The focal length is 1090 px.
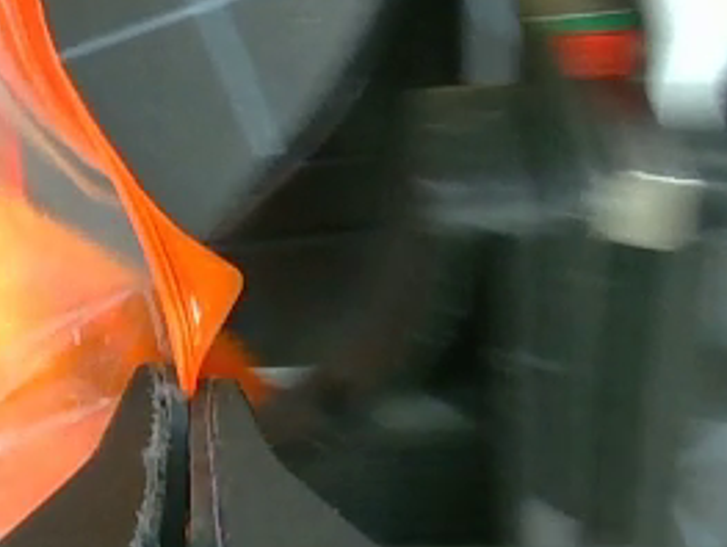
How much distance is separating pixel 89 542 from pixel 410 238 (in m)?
0.047

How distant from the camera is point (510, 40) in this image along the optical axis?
0.423 ft

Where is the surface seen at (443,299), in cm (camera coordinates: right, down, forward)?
(0.8, 0.3, 12.0)

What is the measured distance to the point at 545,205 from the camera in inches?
4.29

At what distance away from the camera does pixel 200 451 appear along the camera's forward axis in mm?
111

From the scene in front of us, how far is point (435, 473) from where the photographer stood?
14.2cm

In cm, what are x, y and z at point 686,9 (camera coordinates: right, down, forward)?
(3.5, -2.9, 12.3)

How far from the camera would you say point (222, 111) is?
327 mm

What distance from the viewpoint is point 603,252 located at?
11.5 cm

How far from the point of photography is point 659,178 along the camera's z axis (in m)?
0.112

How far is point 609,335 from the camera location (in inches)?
4.80

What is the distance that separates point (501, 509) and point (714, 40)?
60mm
